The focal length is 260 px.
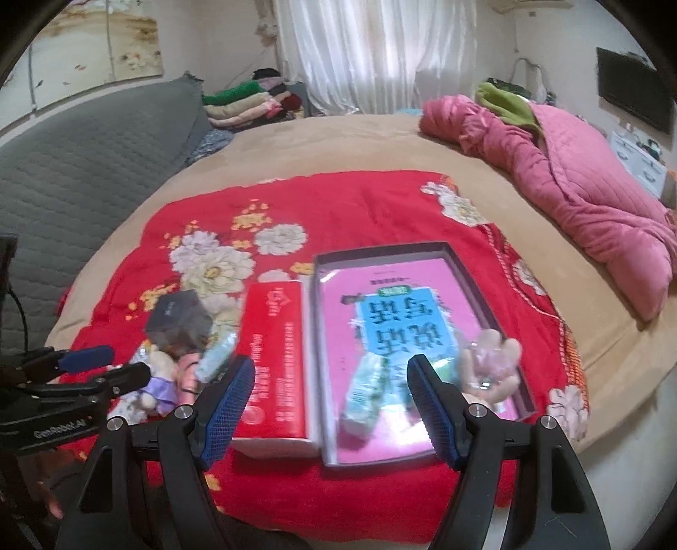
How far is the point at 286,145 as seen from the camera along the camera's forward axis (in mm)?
1031

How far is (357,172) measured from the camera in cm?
66.8

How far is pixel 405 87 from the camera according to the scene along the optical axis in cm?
205.6

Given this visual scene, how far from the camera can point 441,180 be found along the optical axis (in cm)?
62.3

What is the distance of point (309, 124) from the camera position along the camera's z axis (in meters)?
1.33

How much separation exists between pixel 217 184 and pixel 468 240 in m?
0.79

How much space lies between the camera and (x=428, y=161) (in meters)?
0.76

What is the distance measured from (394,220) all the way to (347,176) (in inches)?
9.67

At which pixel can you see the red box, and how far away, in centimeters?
(275, 360), 22.2 centimeters

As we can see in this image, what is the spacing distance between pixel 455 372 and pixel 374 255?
9.12 inches

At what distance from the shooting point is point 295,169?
77.9cm

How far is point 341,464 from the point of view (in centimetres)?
19.7

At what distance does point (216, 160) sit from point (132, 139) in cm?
44.8

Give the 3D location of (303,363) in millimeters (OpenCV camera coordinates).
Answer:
(-27, 66, 225)

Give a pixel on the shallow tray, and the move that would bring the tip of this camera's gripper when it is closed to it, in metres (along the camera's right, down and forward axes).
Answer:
[422, 276], offset (0.137, -0.057, 0.259)

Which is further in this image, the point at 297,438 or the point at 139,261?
the point at 139,261

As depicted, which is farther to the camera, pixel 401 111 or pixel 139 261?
pixel 401 111

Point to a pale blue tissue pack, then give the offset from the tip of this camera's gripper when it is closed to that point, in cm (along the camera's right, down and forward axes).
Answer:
(364,389), offset (2.7, 5.3, 9.2)

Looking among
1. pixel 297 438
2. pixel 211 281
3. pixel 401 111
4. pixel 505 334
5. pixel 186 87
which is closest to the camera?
pixel 297 438

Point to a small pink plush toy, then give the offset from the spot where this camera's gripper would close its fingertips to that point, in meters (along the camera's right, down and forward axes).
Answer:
[495, 360], offset (0.157, 0.033, 0.084)

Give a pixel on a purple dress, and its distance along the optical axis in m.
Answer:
(159, 383), 0.244 m

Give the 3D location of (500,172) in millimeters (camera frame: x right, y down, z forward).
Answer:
(580, -407, 707)
